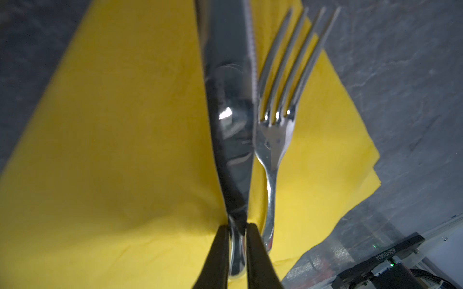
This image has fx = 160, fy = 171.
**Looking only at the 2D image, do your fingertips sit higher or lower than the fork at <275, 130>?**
lower

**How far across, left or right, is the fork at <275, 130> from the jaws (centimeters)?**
right 2.0

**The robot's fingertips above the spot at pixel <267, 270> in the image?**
yes

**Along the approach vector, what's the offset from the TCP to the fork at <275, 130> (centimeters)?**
0.6

